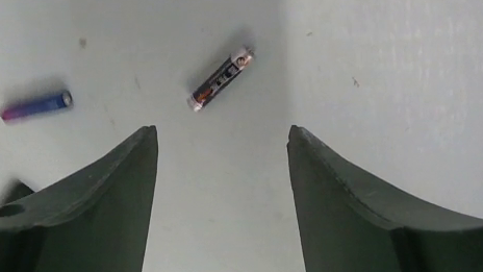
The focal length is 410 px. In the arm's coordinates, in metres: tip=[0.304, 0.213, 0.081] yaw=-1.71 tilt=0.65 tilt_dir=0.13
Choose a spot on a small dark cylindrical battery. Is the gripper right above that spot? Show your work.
Small dark cylindrical battery: at (239, 59)
Spot straight below the gripper: (248, 89)
Gap right in the image ≈ -0.004 m
Gap up in the image ≈ 0.017 m
Image right, in the arm's axes = (cos(yaw), sin(yaw)) = (cos(-1.71), sin(-1.71)) = (-0.139, -0.990)
Image up, in the arm's axes = (-sin(yaw), cos(yaw)) = (0.990, -0.139)
Move = gap right * image right + gap up * image up = -0.004 * (-0.139, -0.990) + 0.017 * (0.990, -0.139) = (0.017, 0.002) m
Target = tip + move = (0.304, 0.213) + (0.017, 0.002) = (0.321, 0.215) m
Distance to move = sqrt(0.017^2 + 0.002^2) = 0.017 m
Lined up (within 0.02 m)? 0.017 < 0.02, so yes
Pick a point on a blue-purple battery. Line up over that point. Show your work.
Blue-purple battery: at (57, 101)
Spot straight below the gripper: (248, 89)
Gap right in the image ≈ -0.103 m
Gap up in the image ≈ -0.007 m
Image right, in the arm's axes = (cos(yaw), sin(yaw)) = (cos(-1.71), sin(-1.71)) = (-0.139, -0.990)
Image up, in the arm's axes = (-sin(yaw), cos(yaw)) = (0.990, -0.139)
Move = gap right * image right + gap up * image up = -0.103 * (-0.139, -0.990) + (-0.007) * (0.990, -0.139) = (0.007, 0.103) m
Target = tip + move = (0.304, 0.213) + (0.007, 0.103) = (0.311, 0.316) m
Distance to move = sqrt(0.007^2 + 0.103^2) = 0.103 m
Already lined up (within 0.02 m)? 0.103 >= 0.02, so no
